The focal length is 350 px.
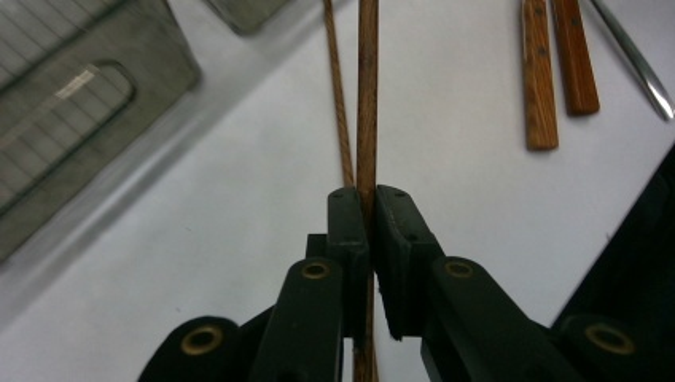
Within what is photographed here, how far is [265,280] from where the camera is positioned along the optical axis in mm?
181

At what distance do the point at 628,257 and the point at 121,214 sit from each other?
29.3 centimetres

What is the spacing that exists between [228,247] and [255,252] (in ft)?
0.047

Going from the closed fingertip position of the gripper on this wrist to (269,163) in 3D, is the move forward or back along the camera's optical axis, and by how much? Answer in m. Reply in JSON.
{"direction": "forward", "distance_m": 0.079}

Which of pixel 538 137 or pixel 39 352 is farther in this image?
pixel 538 137

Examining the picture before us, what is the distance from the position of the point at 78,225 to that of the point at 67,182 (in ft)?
0.085

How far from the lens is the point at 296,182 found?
192 mm

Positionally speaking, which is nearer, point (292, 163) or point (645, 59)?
point (292, 163)

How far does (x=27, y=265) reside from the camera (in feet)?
0.557

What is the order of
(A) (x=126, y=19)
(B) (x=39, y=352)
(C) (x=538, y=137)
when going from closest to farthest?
(A) (x=126, y=19)
(B) (x=39, y=352)
(C) (x=538, y=137)

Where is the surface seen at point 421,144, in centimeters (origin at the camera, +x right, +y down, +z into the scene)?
(4.9, -2.8, 20.4)

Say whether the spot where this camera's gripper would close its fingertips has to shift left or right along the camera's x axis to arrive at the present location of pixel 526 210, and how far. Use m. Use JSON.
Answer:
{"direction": "right", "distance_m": 0.102}

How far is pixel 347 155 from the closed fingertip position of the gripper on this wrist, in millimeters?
87

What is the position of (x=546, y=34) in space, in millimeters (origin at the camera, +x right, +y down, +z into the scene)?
(129, -97, 212)

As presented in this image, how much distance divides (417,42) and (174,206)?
0.570 feet

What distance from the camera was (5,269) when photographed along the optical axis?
0.552ft

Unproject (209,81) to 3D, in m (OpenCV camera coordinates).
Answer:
(-0.073, -0.063, 0.197)

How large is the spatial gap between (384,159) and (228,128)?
90mm

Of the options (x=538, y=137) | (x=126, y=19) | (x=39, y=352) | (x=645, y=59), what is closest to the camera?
(x=126, y=19)

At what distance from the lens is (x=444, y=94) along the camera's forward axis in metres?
0.212

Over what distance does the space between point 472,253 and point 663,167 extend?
0.144 metres

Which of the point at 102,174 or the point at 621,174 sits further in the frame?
the point at 621,174

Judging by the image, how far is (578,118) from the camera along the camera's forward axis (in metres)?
0.219

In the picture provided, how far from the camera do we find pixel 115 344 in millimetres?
168

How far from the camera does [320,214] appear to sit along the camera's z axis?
0.625 feet

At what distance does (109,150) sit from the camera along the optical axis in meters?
0.170

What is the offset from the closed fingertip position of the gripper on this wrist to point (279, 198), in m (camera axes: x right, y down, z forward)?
(-0.041, -0.004, 0.076)
